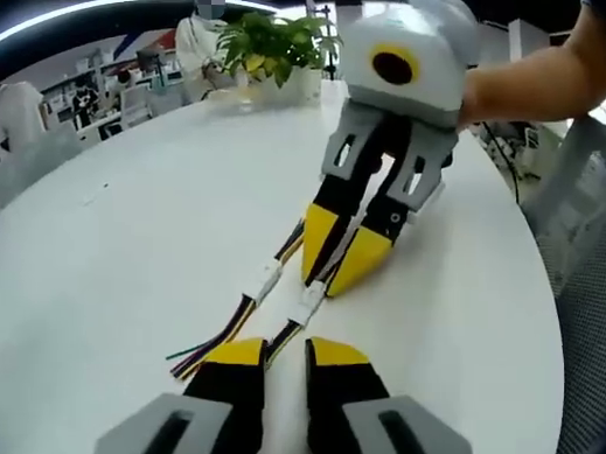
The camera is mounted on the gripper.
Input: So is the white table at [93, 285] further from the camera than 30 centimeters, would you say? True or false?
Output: false
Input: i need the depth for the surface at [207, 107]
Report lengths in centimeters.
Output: 82.7 centimeters
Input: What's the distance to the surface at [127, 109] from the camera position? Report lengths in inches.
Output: 75.8 inches
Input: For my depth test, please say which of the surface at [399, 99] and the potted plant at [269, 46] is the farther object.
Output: the potted plant at [269, 46]
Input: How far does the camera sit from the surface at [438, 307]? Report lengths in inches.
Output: 5.4 inches
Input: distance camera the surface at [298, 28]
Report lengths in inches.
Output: 20.4 inches
